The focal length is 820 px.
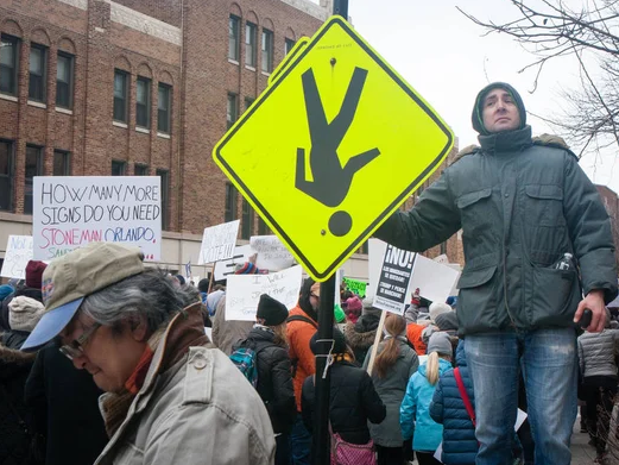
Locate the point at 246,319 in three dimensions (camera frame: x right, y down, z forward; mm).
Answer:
(-700, 964, 9131)

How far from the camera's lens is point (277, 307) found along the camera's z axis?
759cm

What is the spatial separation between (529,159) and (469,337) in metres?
0.82

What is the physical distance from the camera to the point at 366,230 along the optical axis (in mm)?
3252

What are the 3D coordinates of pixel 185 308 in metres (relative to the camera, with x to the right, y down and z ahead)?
(-0.38, 0.23, 2.54)

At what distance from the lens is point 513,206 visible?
351 cm

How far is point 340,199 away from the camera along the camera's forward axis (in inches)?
130

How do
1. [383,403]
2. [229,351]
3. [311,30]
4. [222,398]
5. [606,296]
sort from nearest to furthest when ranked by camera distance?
[222,398] < [606,296] < [383,403] < [229,351] < [311,30]

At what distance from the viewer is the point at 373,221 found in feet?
10.7

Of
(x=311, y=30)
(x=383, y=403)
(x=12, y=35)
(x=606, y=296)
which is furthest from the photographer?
(x=311, y=30)

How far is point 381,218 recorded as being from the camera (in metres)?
3.25

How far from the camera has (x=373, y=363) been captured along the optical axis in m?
8.15

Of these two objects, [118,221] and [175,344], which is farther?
[118,221]

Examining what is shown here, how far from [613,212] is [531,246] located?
170 ft

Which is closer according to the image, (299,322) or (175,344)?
(175,344)

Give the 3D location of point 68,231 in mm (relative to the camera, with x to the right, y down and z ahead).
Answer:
(-2866, -14, 9808)

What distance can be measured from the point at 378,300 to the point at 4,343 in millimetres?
4019

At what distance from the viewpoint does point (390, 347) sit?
828 centimetres

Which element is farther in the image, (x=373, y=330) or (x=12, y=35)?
(x=12, y=35)

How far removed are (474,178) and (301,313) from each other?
505 cm

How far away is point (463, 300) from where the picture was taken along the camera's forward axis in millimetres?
3573

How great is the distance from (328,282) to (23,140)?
85.8ft

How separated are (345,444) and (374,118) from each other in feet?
13.4
